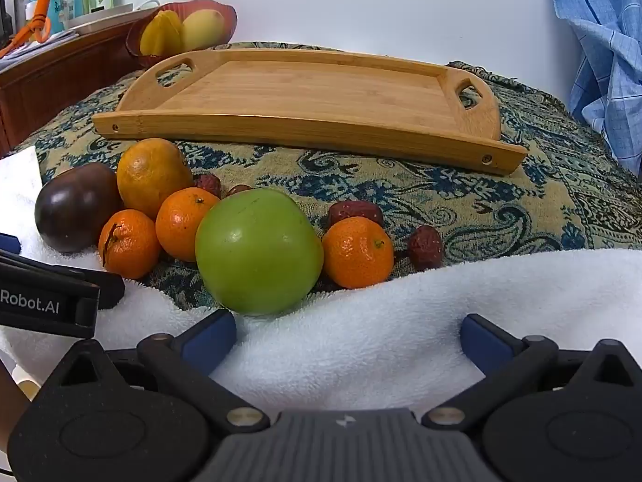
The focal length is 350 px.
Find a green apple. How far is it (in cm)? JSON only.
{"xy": [259, 250], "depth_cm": 13.4}
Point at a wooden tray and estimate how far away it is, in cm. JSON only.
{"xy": [293, 97], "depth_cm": 32.6}
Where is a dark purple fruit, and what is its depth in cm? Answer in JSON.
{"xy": [73, 207], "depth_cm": 15.3}
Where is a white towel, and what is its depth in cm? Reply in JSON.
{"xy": [383, 345], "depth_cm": 13.2}
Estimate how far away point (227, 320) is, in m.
0.130
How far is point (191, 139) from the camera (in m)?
0.266
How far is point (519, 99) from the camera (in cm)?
49.1
